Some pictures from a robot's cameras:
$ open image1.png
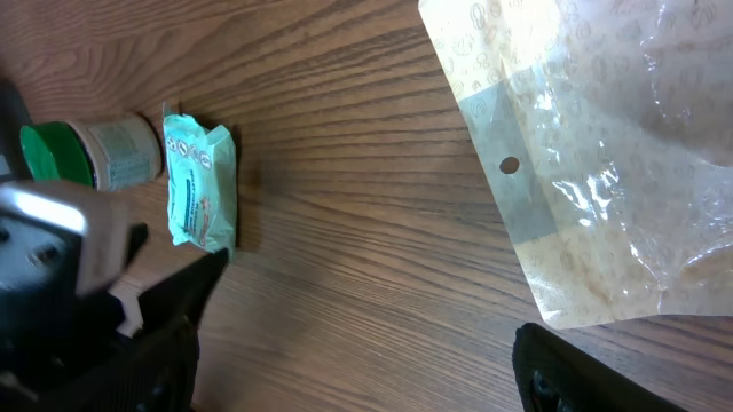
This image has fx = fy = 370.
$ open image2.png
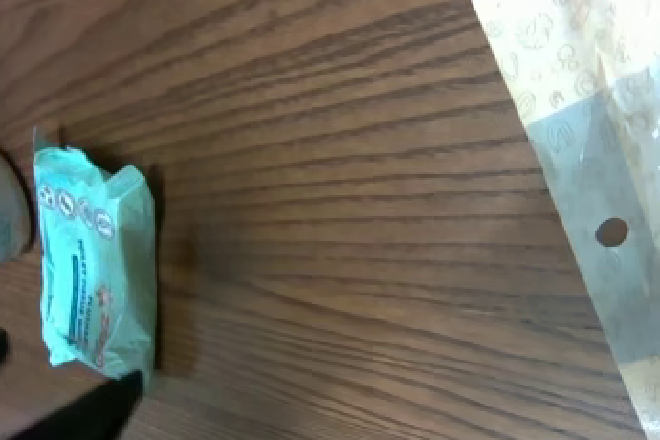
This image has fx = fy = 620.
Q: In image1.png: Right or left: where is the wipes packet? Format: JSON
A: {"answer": "left"}
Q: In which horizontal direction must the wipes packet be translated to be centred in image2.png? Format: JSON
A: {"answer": "right"}
